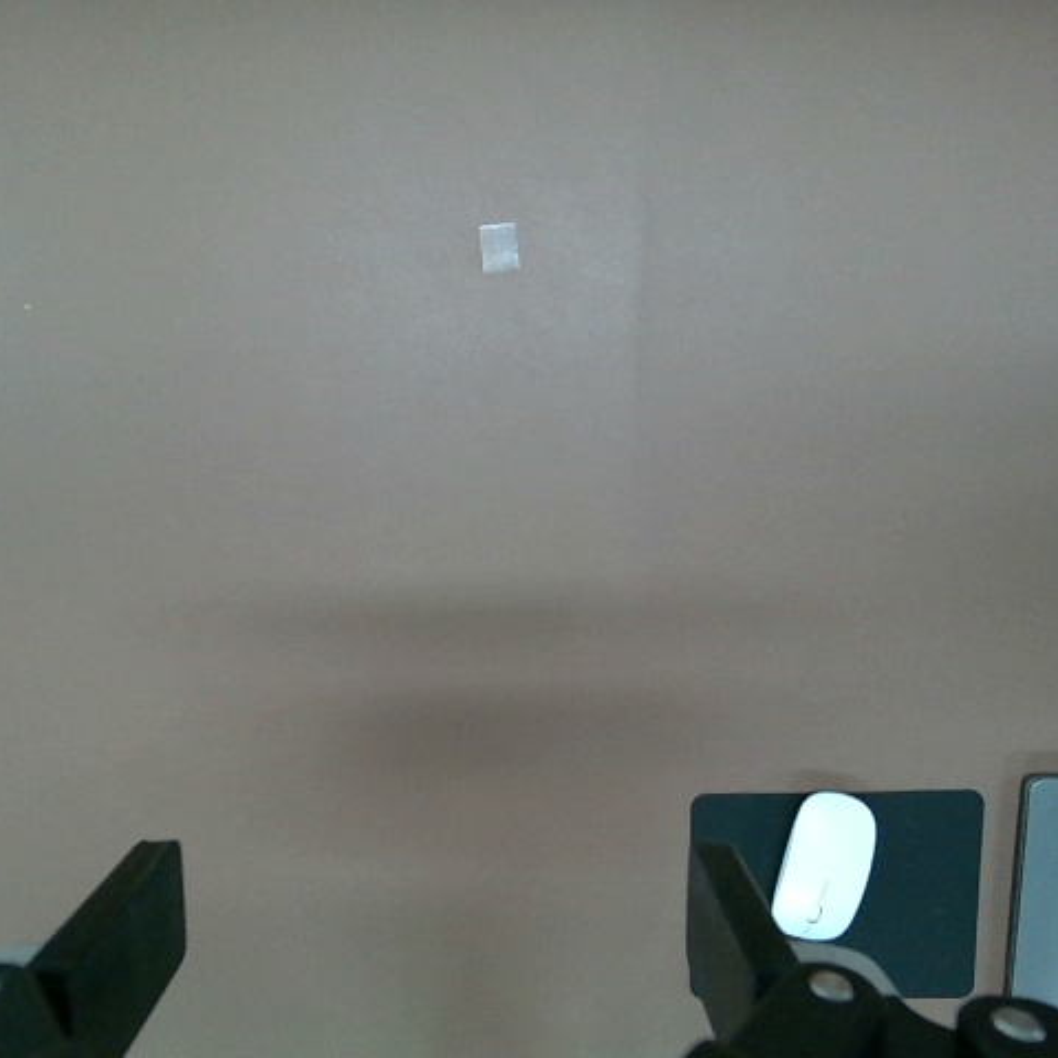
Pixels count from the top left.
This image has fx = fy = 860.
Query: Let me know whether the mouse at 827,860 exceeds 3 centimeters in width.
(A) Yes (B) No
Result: (A) Yes
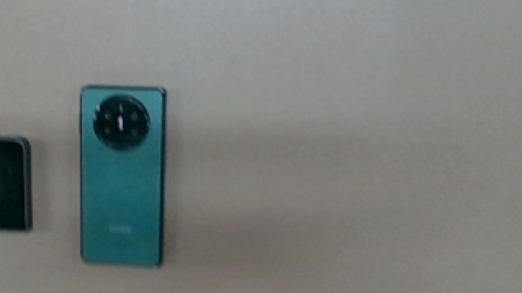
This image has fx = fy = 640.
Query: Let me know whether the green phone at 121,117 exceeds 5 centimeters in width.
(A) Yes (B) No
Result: (A) Yes
